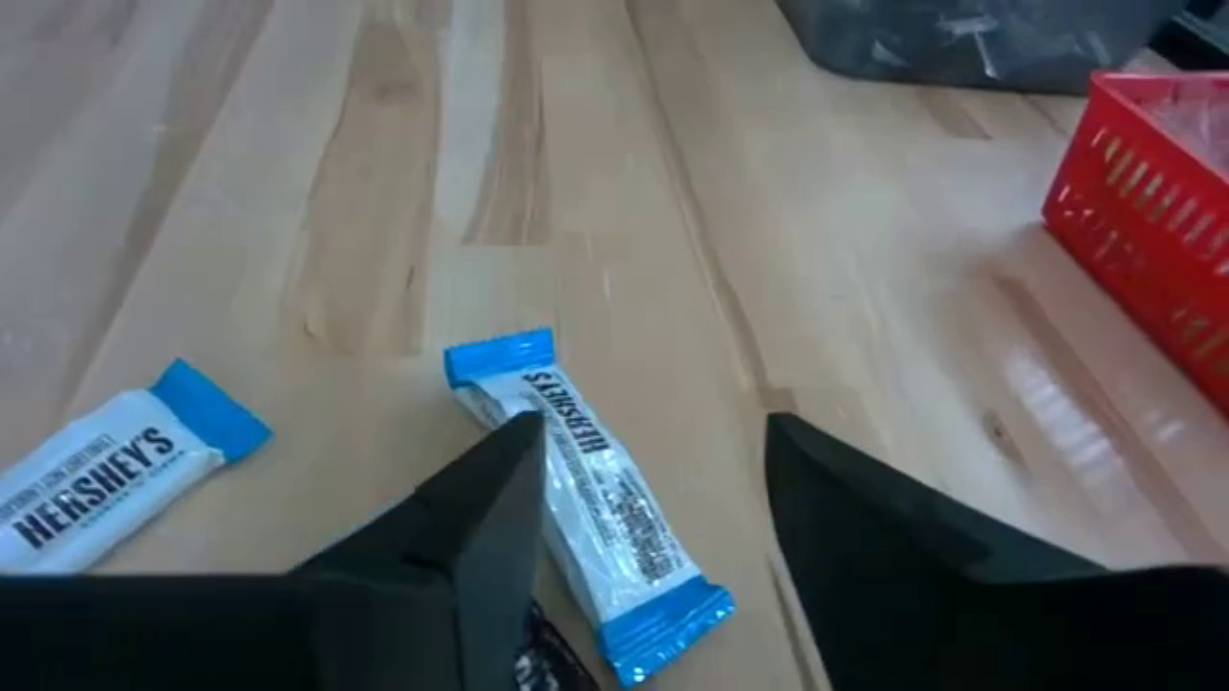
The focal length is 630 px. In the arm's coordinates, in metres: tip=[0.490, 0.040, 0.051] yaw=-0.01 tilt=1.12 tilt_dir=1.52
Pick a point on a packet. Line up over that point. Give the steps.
Packet: pixel (646, 595)
Spot straight below the gripper: (642, 552)
Error right in the image ≈ 0.001 m
Error up in the image ≈ -0.009 m
Image right, in the arm's axes = (cos(yaw), sin(yaw)) = (cos(-0.01), sin(-0.01)) = (1.000, -0.010)
Image up, in the arm's axes = (-sin(yaw), cos(yaw)) = (0.010, 1.000)
Move = error right × image right + error up × image up = 0.001 × (1.000, -0.010) + (-0.009) × (0.010, 1.000) = (0.001, -0.009) m
New position = tip + move = (0.490, 0.040) + (0.001, -0.009) = (0.491, 0.031) m
Distance to move = √(0.001² + (-0.009)²) = 0.009 m
Lined up before moving (within 0.02 m)? 0.009 < 0.02, so yes
